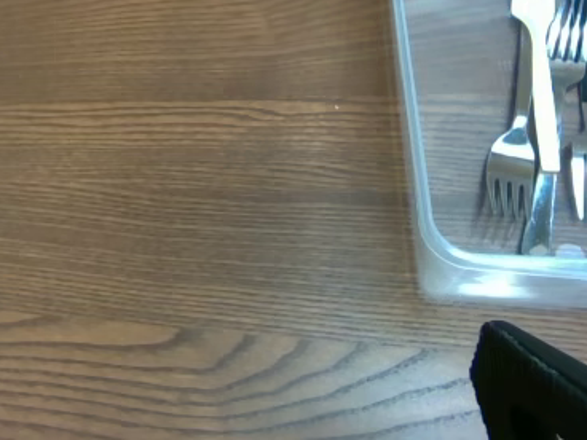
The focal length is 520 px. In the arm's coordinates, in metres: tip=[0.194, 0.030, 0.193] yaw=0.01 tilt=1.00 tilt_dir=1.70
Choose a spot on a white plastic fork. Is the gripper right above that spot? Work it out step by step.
White plastic fork: at (533, 0)
Going straight down, the gripper lands at: (289, 415)
Gap right in the picture: about 0.185 m
Gap up in the picture: about 0.260 m
Picture right, in the arm's axes = (cos(yaw), sin(yaw)) = (cos(0.01), sin(0.01)) = (1.000, 0.010)
Picture up, in the arm's axes = (-sin(yaw), cos(yaw)) = (-0.010, 1.000)
Move = gap right * picture right + gap up * picture up = 0.185 * (1.000, 0.010) + 0.260 * (-0.010, 1.000) = (0.182, 0.262) m
Goal = tip + move = (0.194, 0.030) + (0.182, 0.262) = (0.376, 0.292) m
Length of the move = sqrt(0.182^2 + 0.262^2) = 0.319 m
Lined up (within 0.02 m)? 0.319 >= 0.02, so no
